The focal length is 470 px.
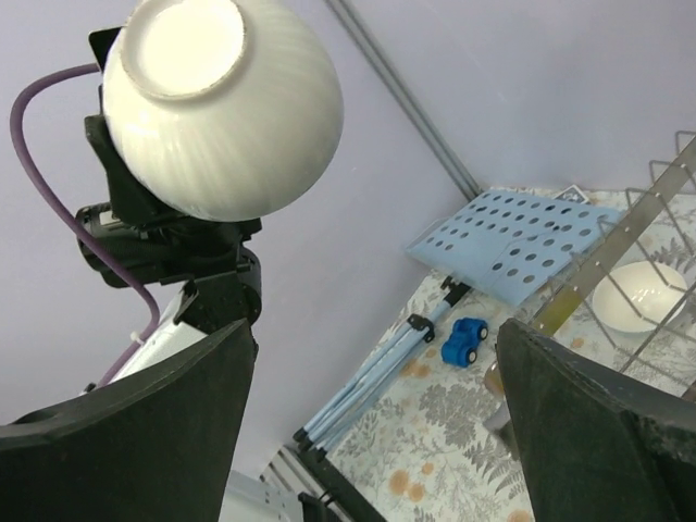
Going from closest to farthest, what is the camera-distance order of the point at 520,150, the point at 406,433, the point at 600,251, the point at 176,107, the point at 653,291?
the point at 176,107, the point at 600,251, the point at 653,291, the point at 406,433, the point at 520,150

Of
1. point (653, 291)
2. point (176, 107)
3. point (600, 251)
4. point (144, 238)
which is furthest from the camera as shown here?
point (653, 291)

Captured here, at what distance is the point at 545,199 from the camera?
36.13 inches

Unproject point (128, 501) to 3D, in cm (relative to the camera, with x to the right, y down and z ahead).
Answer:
(-3.5, 3.8, 7.6)

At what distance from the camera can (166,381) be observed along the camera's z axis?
93 millimetres

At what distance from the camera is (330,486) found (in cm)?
84.0

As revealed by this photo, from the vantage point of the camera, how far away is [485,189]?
112.3 centimetres

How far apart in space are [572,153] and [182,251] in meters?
0.733

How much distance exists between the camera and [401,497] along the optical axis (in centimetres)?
72.8

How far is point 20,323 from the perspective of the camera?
734mm

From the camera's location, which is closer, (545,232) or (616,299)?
(616,299)

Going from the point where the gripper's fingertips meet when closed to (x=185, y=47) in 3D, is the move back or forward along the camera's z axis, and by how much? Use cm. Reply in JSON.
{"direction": "forward", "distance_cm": 5.0}

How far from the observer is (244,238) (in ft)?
1.411

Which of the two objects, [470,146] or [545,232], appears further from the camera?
[470,146]

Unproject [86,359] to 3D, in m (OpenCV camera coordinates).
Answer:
(-0.424, 0.160, 0.786)

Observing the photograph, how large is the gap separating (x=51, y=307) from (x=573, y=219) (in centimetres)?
87.3

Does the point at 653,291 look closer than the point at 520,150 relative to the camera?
Yes

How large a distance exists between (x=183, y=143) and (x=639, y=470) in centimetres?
19.6

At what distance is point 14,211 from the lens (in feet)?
2.336

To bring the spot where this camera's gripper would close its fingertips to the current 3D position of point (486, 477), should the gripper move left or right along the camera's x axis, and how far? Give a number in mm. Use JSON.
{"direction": "right", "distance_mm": 191}

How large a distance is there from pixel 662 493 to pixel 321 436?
0.836m

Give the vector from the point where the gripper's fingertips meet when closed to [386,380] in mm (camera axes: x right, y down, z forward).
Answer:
(66, 206, 740)

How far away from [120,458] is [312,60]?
0.605 feet

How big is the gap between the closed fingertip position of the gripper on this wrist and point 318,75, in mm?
123

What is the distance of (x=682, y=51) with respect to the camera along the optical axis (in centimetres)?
57.1

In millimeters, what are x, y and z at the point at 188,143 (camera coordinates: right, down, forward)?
(-67, -50, 204)

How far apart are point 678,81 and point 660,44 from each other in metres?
0.061
